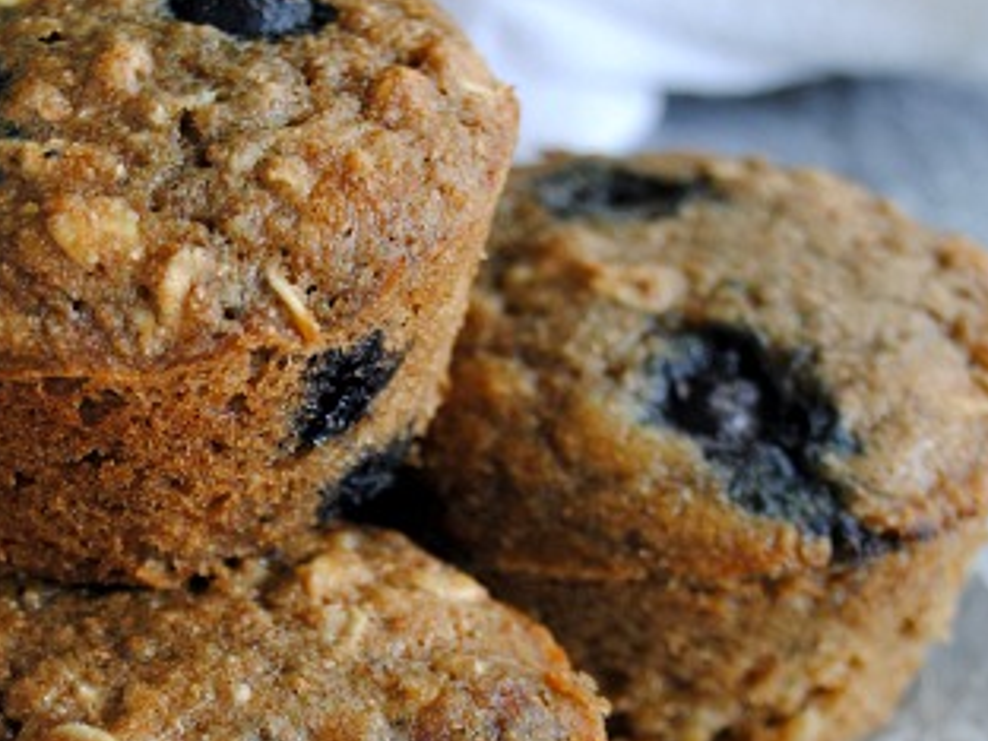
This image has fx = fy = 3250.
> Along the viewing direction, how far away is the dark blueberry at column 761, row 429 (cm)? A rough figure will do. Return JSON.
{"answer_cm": 31}
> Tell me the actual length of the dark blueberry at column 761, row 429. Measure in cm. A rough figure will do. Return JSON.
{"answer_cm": 3}
